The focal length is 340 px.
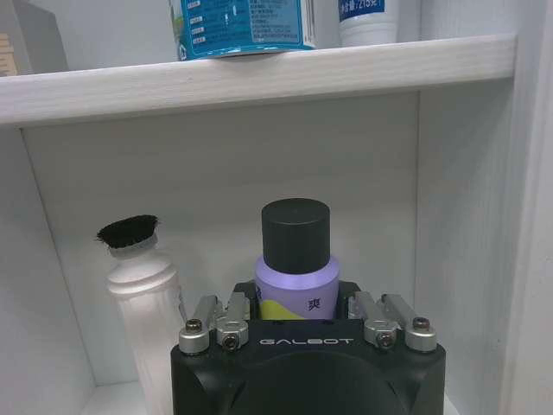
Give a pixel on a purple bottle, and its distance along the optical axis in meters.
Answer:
[295, 277], 0.160 meters

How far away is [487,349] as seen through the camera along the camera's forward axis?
17.9 cm

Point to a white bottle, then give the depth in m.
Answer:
(143, 277), 0.187 m

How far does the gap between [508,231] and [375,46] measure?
0.331 feet

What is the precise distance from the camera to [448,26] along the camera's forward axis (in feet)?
0.61

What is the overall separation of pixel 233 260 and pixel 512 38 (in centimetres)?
21.0

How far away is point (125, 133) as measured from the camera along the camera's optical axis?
228 mm

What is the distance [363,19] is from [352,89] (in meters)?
0.07

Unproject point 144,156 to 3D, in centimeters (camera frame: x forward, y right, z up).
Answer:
(23.3, -9.2, 3.8)

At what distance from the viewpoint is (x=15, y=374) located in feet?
0.63

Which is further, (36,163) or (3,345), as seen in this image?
(36,163)

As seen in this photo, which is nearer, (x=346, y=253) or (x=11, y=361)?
(x=11, y=361)

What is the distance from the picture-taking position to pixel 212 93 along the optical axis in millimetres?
135

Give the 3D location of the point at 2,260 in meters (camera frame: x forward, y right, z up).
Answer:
(0.188, -0.154, -0.027)

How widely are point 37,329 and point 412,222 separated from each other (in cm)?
26.6

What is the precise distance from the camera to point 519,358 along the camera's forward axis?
0.16 metres

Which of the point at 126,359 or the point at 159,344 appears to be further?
the point at 126,359

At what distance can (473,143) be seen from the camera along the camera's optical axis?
6.93 inches

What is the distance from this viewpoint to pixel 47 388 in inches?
8.49
